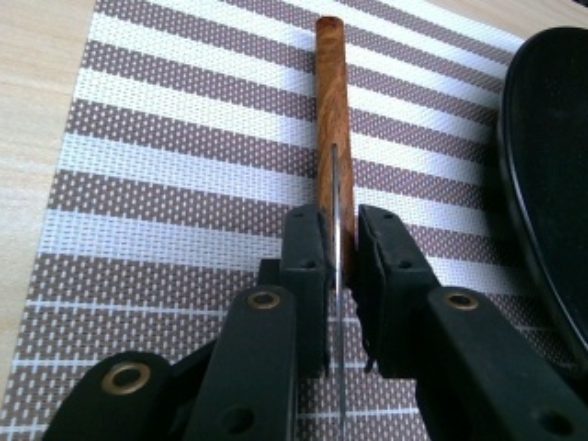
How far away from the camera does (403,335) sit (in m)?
0.079

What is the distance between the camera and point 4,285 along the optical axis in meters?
0.092

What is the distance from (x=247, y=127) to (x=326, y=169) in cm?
4.1

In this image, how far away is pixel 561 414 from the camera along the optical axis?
0.156 ft

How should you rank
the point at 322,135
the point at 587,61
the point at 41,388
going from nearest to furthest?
the point at 41,388 → the point at 322,135 → the point at 587,61

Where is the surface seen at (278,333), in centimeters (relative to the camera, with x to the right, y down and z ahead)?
(-0.2, 1.8, 6.3)

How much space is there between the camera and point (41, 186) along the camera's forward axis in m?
0.103

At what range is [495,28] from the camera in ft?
0.712

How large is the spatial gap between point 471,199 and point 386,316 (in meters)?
0.099

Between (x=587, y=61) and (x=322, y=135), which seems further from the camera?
(x=587, y=61)

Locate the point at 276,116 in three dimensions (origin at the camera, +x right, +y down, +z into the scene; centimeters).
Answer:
(-0.6, -3.6, 13.7)

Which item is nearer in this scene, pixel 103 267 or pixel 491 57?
pixel 103 267

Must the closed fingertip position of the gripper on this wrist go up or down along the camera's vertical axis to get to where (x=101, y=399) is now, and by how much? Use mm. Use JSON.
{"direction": "down", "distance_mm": 17}

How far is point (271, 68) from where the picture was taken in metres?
0.145

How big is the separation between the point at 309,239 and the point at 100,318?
5.4 cm

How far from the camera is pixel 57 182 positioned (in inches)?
4.09

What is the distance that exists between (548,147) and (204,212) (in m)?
0.154

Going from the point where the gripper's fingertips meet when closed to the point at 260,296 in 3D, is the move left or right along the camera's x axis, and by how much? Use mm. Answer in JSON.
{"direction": "left", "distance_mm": 20}

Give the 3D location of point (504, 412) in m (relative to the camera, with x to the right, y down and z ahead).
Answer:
(0.026, 0.024, 0.048)

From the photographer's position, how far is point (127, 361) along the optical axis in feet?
0.201

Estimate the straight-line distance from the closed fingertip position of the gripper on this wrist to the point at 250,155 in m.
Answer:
0.042

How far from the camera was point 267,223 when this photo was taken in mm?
121

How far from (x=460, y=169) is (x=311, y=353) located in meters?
0.115

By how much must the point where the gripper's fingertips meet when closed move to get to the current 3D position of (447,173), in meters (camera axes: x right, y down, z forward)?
(0.048, -0.026, 0.045)

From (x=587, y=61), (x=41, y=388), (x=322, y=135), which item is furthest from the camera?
(x=587, y=61)

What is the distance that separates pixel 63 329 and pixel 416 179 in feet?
0.399

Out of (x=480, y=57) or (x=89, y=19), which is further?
(x=480, y=57)
